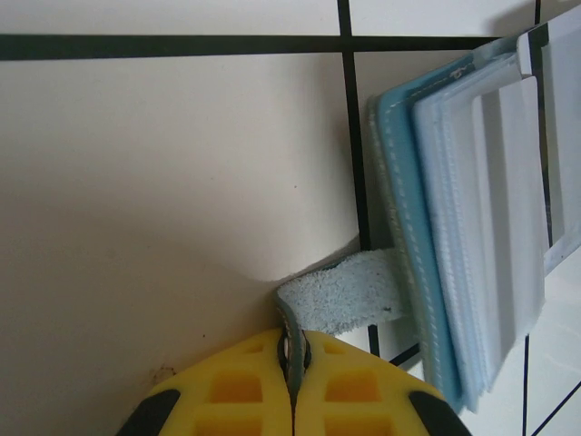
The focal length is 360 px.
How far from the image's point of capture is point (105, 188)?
67 mm

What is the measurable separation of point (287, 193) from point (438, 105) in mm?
46

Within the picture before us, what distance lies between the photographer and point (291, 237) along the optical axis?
3.60 inches

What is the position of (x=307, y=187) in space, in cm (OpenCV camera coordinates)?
(0.5, -0.8, 9.2)

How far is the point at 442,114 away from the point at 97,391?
0.337 feet

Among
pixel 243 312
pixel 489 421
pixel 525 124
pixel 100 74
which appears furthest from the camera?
pixel 489 421

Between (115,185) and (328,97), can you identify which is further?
(328,97)

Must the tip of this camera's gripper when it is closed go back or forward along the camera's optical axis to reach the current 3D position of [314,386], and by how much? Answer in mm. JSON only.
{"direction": "back", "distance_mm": 29}

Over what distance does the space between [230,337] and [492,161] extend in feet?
0.306

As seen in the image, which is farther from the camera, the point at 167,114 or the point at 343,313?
the point at 343,313

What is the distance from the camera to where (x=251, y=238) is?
3.36 inches

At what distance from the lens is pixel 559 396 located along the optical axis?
0.210 meters

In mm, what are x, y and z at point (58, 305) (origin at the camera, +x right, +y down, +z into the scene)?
(-43, 16, 66)

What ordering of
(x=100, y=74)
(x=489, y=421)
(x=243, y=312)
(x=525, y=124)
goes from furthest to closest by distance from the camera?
(x=489, y=421)
(x=525, y=124)
(x=243, y=312)
(x=100, y=74)

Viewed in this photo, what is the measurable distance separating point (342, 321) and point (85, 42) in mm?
88

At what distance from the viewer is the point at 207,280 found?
0.265 ft

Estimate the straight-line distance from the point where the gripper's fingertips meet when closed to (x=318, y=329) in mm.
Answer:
9

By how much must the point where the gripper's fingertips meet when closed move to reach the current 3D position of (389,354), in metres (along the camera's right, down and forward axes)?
(0.032, 0.011, 0.026)

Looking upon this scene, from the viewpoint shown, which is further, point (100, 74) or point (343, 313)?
point (343, 313)

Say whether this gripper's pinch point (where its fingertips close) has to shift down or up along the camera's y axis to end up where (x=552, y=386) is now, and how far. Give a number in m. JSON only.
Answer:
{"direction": "down", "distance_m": 0.060}

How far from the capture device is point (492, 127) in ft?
0.357

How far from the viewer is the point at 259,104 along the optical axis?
81 millimetres

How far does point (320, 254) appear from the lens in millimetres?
97

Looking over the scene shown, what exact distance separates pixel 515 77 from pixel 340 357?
0.103m

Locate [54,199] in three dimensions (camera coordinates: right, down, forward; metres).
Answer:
(-0.041, -0.004, 0.063)

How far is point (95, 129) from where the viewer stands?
0.213ft

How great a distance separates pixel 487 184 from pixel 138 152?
10.0 cm
